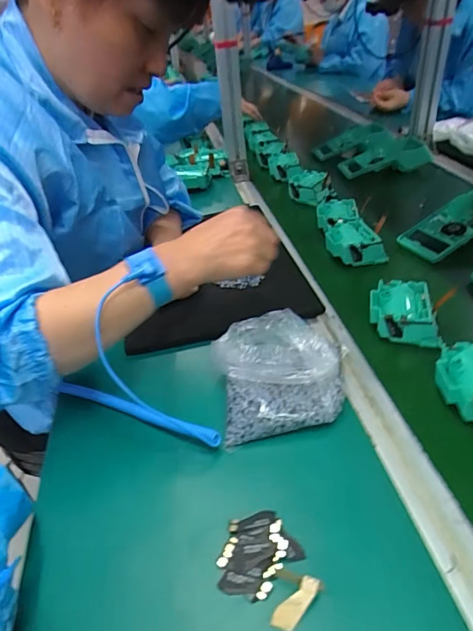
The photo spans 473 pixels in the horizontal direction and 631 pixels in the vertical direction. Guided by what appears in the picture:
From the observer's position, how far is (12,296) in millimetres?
346

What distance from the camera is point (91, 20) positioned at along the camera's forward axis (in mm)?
419

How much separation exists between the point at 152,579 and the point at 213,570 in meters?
0.045

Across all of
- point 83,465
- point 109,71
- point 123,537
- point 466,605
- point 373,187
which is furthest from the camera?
point 373,187

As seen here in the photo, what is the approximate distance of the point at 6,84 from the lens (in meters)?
0.408

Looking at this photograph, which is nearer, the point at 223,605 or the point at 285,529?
the point at 223,605

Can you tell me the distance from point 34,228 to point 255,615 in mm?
363

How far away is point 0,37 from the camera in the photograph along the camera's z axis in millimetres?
438

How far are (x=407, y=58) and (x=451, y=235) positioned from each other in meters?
1.264

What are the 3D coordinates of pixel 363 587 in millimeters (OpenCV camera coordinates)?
(87, 186, 290)

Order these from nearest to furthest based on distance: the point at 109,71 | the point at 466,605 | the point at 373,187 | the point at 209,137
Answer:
the point at 466,605 < the point at 109,71 < the point at 373,187 < the point at 209,137

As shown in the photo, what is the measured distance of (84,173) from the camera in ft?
1.542

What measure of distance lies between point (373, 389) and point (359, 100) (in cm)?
149.6

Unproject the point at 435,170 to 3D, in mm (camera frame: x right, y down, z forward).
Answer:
(471, -344, 1003)

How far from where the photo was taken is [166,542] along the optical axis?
327mm

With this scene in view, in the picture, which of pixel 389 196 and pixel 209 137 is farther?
pixel 209 137

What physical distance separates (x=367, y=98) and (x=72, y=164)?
1.466 metres

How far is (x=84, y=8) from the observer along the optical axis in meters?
0.410

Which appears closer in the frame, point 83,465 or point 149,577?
point 149,577

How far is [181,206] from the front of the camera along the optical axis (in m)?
0.725

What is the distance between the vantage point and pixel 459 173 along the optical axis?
95.7 centimetres

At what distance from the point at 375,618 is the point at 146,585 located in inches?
6.22

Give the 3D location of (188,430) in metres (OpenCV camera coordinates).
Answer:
(-0.045, 0.108, 0.401)
